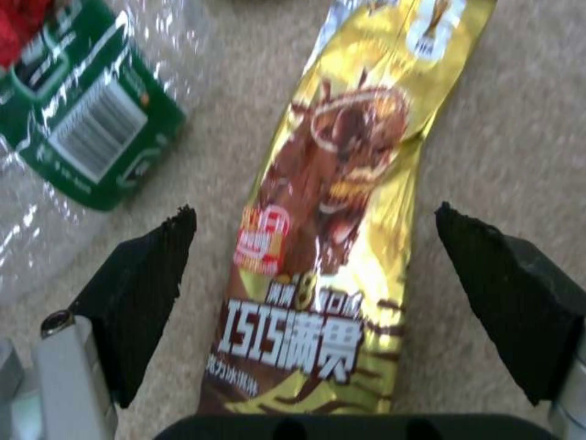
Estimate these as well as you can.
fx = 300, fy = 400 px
Of the two, pixel (79, 87) and pixel (557, 139), the farther is pixel (557, 139).
Pixel (544, 151) is at a depth of 13.3cm.
The range from the camera to pixel (224, 66) is 17.1cm.
